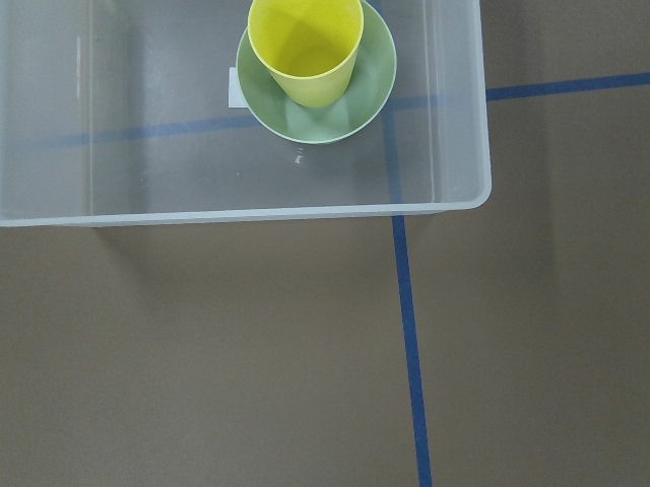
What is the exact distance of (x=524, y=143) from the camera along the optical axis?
387 millimetres

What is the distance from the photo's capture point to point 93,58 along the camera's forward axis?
0.409 m

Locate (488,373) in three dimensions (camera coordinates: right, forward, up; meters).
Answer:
(0.130, 0.379, -0.103)

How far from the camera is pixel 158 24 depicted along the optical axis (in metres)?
0.408

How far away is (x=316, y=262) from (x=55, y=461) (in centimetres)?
27.4

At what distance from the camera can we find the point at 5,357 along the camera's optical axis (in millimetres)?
399

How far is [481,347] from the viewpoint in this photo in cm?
38.0

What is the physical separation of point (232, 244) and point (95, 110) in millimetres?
167

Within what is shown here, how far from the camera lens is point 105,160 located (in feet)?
1.323

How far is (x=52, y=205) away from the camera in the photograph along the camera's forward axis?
365mm

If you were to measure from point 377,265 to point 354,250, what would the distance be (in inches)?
0.87

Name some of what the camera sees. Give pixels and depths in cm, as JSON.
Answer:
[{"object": "frosted-white plastic tub", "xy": [477, 122], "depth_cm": 29.8}, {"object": "yellow tapered plastic cup", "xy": [306, 46], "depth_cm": 39.2}]

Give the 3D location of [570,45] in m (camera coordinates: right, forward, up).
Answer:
(0.203, 0.390, 0.167)

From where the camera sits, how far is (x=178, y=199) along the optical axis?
0.399m

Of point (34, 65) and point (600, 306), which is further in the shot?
point (600, 306)

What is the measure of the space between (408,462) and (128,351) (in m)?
0.247
